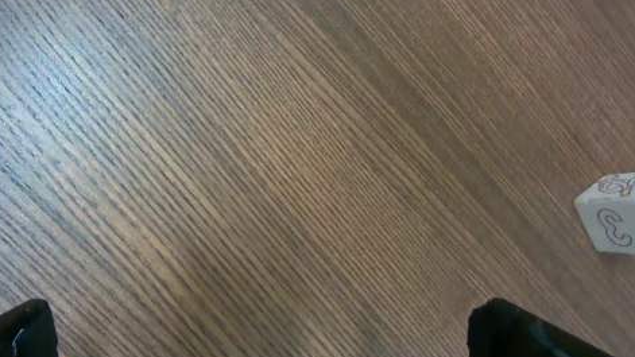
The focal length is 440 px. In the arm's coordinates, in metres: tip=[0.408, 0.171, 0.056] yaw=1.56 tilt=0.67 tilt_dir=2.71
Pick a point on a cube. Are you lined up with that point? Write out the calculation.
Cube: pixel (634, 208)
Where the gripper would land, going straight down: (211, 285)
Gap right in the picture ≈ 0.186 m
Gap up in the picture ≈ 0.031 m
Picture right, in the arm's axes = (cos(yaw), sin(yaw)) = (cos(1.56), sin(1.56)) = (0.011, 1.000)
Picture up, in the arm's axes = (-sin(yaw), cos(yaw)) = (-1.000, 0.011)
Move = gap right · picture right + gap up · picture up = 0.186 · (0.011, 1.000) + 0.031 · (-1.000, 0.011) = (-0.029, 0.186) m
New position = tip + move = (0.408, 0.171) + (-0.029, 0.186) = (0.379, 0.357) m
Distance to move = √((-0.029)² + 0.186²) = 0.188 m
Lined up (within 0.02 m)? 0.188 ≥ 0.02, so no
